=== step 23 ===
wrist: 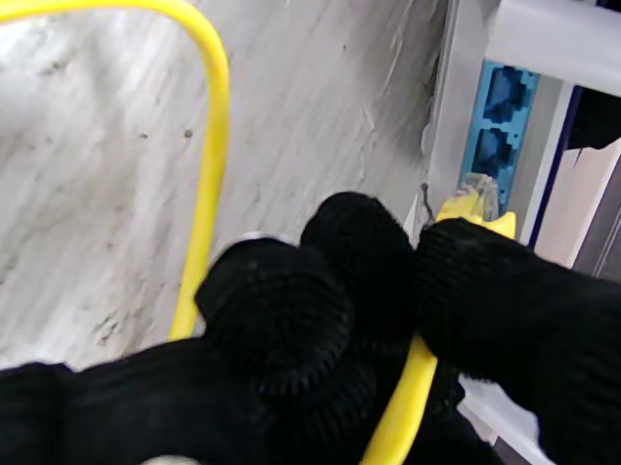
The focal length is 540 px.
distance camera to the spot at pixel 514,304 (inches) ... 3
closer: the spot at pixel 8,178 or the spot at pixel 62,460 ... spot at pixel 62,460
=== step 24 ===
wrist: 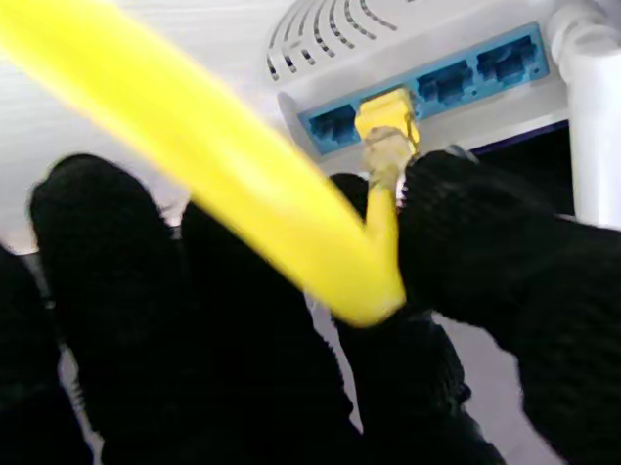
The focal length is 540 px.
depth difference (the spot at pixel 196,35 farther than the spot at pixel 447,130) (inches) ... 5
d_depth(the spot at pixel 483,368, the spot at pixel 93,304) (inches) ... 22
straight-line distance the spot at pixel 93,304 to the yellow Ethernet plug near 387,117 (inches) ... 3
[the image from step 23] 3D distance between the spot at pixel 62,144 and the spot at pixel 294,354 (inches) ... 3
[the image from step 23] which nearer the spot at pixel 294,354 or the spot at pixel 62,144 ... spot at pixel 294,354
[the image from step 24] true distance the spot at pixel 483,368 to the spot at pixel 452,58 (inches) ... 23
